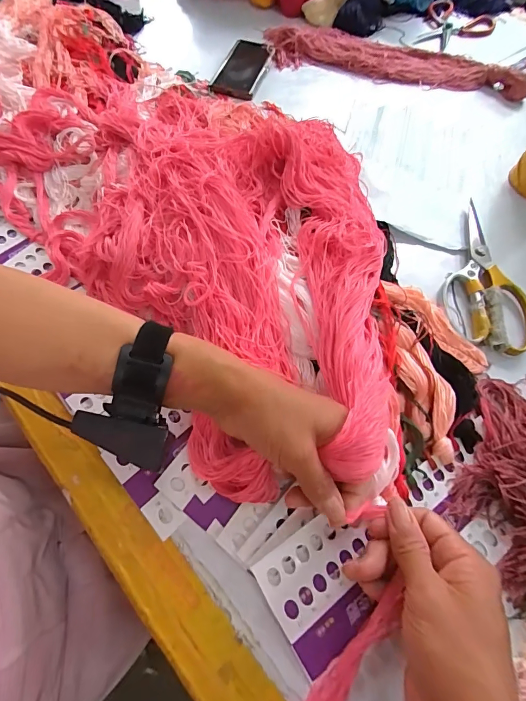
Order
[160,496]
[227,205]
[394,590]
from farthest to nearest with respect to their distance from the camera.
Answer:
[227,205] > [160,496] > [394,590]

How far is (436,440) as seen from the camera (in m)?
0.349

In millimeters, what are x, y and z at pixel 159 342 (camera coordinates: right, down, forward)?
(-72, -7, 261)

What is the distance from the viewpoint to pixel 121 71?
0.537 metres

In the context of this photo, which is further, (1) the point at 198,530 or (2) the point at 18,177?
(2) the point at 18,177

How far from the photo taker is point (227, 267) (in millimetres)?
349

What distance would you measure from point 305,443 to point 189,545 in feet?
0.428

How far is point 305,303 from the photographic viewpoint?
0.364 metres

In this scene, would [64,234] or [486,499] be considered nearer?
[486,499]

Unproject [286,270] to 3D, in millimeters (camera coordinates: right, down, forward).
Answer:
(23, -80, 373)

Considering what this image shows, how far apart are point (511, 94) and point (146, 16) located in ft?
2.249

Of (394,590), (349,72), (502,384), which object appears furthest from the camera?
(349,72)

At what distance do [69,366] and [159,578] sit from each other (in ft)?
0.562

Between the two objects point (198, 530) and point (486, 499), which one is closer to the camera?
point (198, 530)

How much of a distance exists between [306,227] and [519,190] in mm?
351

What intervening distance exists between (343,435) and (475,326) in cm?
23.8

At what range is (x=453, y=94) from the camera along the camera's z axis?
2.082ft

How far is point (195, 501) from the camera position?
12.55 inches

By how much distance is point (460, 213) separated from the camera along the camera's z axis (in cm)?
50.5

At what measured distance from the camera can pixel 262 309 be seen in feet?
1.127

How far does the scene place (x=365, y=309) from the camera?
13.42 inches

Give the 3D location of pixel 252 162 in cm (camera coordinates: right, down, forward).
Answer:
(-1.2, -20.7, 40.1)

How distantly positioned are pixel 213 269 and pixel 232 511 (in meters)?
0.205
